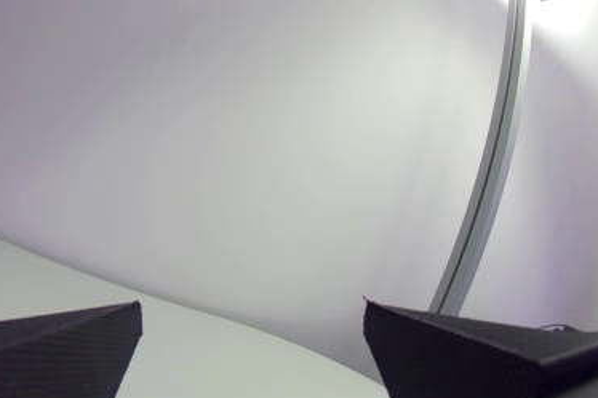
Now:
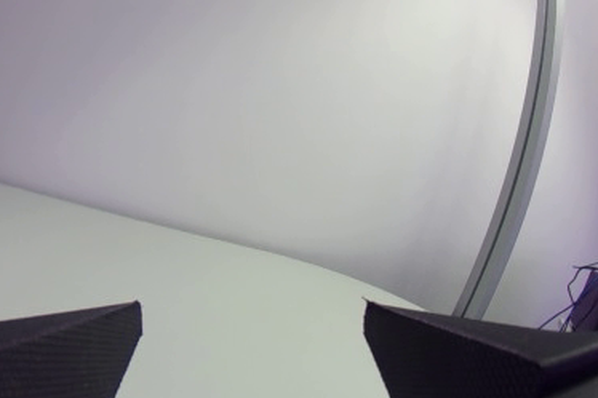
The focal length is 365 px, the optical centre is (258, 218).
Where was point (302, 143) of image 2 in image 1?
[257, 209]
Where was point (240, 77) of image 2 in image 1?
[201, 142]
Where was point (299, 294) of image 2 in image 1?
[245, 357]
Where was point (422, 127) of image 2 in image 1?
[375, 196]
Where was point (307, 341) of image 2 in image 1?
out of view
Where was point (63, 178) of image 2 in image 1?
[26, 225]
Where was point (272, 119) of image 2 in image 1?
[229, 185]
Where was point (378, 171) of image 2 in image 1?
[329, 239]
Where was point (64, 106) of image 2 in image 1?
[32, 154]
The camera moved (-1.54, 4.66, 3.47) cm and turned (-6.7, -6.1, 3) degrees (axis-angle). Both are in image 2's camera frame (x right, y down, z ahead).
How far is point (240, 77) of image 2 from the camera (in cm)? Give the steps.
Match in image 1: (201, 142)
Lens distortion: too large to triangulate
Depth by eye ≈ 73.0 cm
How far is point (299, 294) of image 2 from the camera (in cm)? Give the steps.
Match in image 1: (245, 357)
Lens distortion: too large to triangulate
Depth by eye ≈ 63.0 cm
